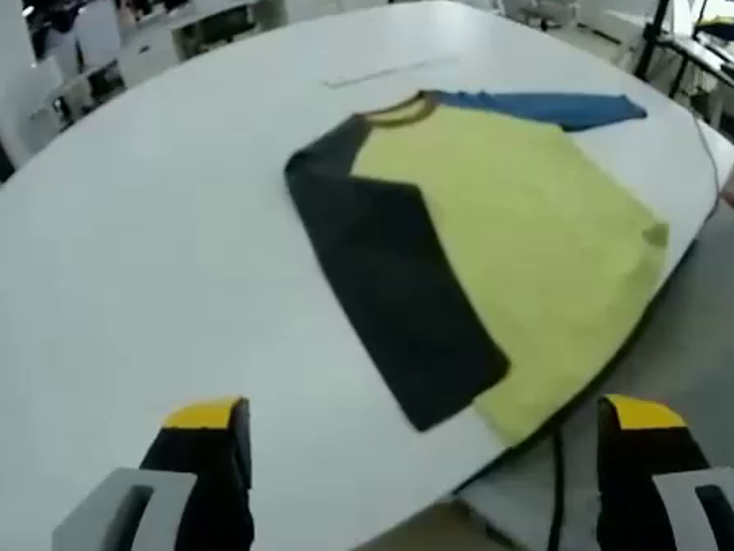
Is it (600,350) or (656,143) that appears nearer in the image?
(600,350)

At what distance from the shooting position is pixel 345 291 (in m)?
0.297

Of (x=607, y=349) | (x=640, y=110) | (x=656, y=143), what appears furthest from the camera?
(x=640, y=110)

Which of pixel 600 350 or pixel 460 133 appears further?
pixel 460 133

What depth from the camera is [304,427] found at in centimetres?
23.5

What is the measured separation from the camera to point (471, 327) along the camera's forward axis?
10.46 inches

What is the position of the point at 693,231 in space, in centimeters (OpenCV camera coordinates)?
(41.7, -5.1, 29.6)

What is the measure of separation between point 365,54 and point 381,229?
53.3cm

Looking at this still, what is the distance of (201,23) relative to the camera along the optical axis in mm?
2210

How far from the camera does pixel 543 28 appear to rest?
8.405ft

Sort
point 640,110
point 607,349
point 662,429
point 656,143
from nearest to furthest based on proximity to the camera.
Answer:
point 662,429 → point 607,349 → point 656,143 → point 640,110

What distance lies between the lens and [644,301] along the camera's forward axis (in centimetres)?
25.5

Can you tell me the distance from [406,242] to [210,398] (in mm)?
221

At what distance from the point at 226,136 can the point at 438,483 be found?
52.5cm

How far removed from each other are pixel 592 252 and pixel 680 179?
0.288 meters

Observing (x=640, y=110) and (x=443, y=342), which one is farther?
(x=640, y=110)

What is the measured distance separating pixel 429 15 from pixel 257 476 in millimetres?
1181

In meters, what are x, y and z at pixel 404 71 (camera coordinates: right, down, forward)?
(0.059, -0.382, 0.569)

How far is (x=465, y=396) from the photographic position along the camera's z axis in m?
0.235

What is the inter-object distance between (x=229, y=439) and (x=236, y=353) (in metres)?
0.202

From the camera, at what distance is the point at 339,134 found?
1.431ft

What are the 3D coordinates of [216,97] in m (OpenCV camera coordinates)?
(-0.317, -0.346, 0.586)

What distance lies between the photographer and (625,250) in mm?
284
